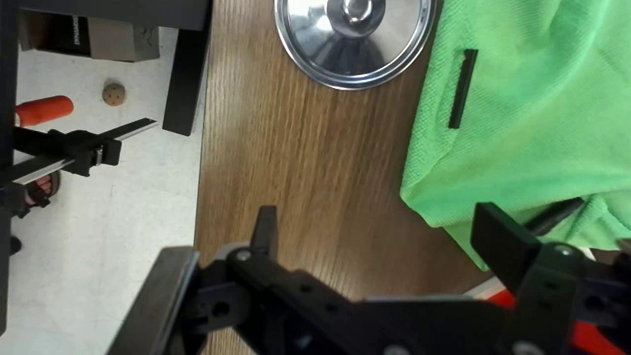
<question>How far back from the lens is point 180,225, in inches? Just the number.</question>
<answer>40.8</answer>
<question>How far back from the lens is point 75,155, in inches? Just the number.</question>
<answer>10.9</answer>
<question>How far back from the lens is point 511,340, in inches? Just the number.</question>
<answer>2.9</answer>
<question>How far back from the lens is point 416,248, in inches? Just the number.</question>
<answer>11.3</answer>
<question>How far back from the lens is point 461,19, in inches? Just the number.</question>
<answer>8.8</answer>
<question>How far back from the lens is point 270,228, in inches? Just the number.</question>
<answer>5.4</answer>
